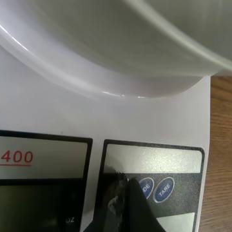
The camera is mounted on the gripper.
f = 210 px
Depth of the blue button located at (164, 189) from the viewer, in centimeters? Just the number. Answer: 11.5
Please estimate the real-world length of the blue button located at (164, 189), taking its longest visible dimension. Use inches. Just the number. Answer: 0.6
